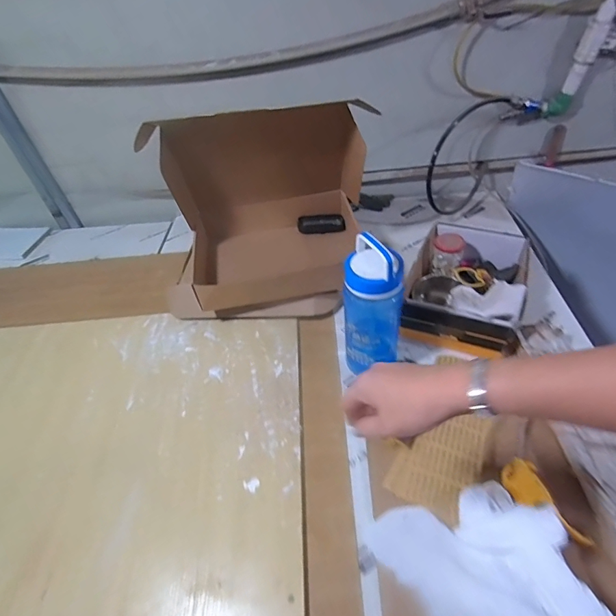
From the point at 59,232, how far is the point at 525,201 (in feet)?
4.803

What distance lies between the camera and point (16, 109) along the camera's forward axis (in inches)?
41.59

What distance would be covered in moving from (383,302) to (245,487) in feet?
1.239

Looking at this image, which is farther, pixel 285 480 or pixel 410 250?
pixel 410 250

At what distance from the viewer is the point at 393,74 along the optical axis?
99.8 cm

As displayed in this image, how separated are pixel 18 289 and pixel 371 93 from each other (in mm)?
1112

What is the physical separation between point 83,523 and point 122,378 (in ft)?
0.922

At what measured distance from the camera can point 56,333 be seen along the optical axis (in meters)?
0.926

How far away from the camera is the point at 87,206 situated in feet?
4.129

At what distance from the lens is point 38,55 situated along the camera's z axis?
95.7cm

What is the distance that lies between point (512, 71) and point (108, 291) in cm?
120.2

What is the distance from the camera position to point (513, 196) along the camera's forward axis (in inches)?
45.41

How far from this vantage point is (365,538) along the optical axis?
0.575 meters

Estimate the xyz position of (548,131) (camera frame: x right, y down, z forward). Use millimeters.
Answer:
(666, -490, 1085)

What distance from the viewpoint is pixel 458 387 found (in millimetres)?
315

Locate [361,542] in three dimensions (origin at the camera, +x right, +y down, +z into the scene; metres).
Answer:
(0.079, 0.344, 0.574)

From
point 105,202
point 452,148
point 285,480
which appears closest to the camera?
point 285,480

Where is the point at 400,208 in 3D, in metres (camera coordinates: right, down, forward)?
(0.287, -0.310, 1.220)

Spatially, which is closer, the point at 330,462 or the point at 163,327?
the point at 330,462

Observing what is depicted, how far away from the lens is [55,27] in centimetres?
91.2

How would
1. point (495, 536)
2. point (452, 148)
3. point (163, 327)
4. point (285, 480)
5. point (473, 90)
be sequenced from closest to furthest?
1. point (495, 536)
2. point (285, 480)
3. point (163, 327)
4. point (473, 90)
5. point (452, 148)

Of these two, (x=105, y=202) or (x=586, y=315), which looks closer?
(x=105, y=202)

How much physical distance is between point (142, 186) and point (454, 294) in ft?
3.069
